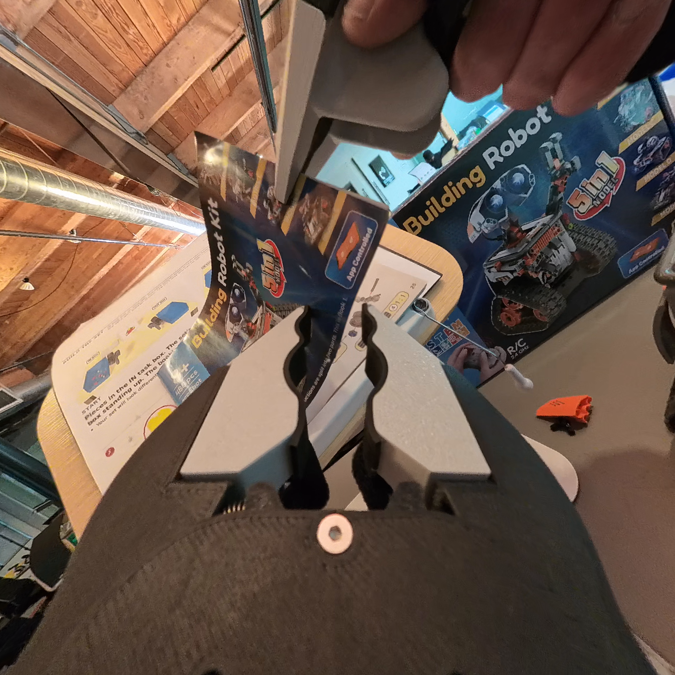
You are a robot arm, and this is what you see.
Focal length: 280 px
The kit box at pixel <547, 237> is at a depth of 296 mm.
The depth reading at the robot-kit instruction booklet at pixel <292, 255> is 147 mm.
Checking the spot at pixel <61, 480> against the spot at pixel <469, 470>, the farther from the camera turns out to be the spot at pixel <61, 480>.
